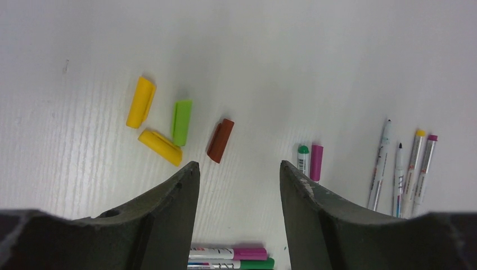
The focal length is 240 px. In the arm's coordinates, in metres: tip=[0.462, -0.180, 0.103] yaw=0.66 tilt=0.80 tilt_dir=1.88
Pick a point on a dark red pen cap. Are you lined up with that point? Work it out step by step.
Dark red pen cap: at (223, 132)
Going straight down, the gripper lands at: (209, 143)
Error right in the picture: about 0.012 m
Error up in the picture: about 0.011 m
Picture right, in the arm's axes = (cos(yaw), sin(yaw)) = (cos(0.66), sin(0.66)) = (0.790, 0.613)
Picture up, in the arm's axes = (-sin(yaw), cos(yaw)) = (-0.613, 0.790)
Move = error right * picture right + error up * picture up = 0.012 * (0.790, 0.613) + 0.011 * (-0.613, 0.790) = (0.003, 0.016) m
Target = tip + move = (0.462, -0.180) + (0.003, 0.016) = (0.465, -0.164) m
Length of the move = sqrt(0.003^2 + 0.016^2) = 0.016 m
Lined up (within 0.02 m)? 0.016 < 0.02, so yes
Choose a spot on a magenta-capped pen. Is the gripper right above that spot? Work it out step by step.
Magenta-capped pen: at (316, 148)
Going straight down, the gripper lands at: (209, 143)
Error right in the picture: about 0.119 m
Error up in the picture: about -0.013 m
Picture right, in the arm's axes = (cos(yaw), sin(yaw)) = (cos(0.66), sin(0.66)) = (0.790, 0.613)
Picture up, in the arm's axes = (-sin(yaw), cos(yaw)) = (-0.613, 0.790)
Move = error right * picture right + error up * picture up = 0.119 * (0.790, 0.613) + (-0.013) * (-0.613, 0.790) = (0.102, 0.063) m
Target = tip + move = (0.462, -0.180) + (0.102, 0.063) = (0.564, -0.117) m
Length of the move = sqrt(0.102^2 + 0.063^2) = 0.120 m
Lined up (within 0.02 m)? 0.120 >= 0.02, so no
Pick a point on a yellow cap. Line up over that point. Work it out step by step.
Yellow cap: at (141, 103)
Going straight down, the gripper lands at: (209, 143)
Error right in the picture: about -0.058 m
Error up in the picture: about 0.038 m
Picture right, in the arm's axes = (cos(yaw), sin(yaw)) = (cos(0.66), sin(0.66)) = (0.790, 0.613)
Picture up, in the arm's axes = (-sin(yaw), cos(yaw)) = (-0.613, 0.790)
Move = error right * picture right + error up * picture up = -0.058 * (0.790, 0.613) + 0.038 * (-0.613, 0.790) = (-0.069, -0.006) m
Target = tip + move = (0.462, -0.180) + (-0.069, -0.006) = (0.393, -0.186) m
Length of the move = sqrt((-0.069)^2 + (-0.006)^2) = 0.069 m
Lined up before the move (within 0.02 m)? 0.069 >= 0.02, so no
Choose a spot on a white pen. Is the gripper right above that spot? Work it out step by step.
White pen: at (376, 184)
Going straight down, the gripper lands at: (209, 143)
Error right in the picture: about 0.219 m
Error up in the picture: about -0.067 m
Picture right, in the arm's axes = (cos(yaw), sin(yaw)) = (cos(0.66), sin(0.66)) = (0.790, 0.613)
Picture up, in the arm's axes = (-sin(yaw), cos(yaw)) = (-0.613, 0.790)
Move = error right * picture right + error up * picture up = 0.219 * (0.790, 0.613) + (-0.067) * (-0.613, 0.790) = (0.214, 0.081) m
Target = tip + move = (0.462, -0.180) + (0.214, 0.081) = (0.676, -0.099) m
Length of the move = sqrt(0.214^2 + 0.081^2) = 0.229 m
Lined up (within 0.02 m)? 0.229 >= 0.02, so no
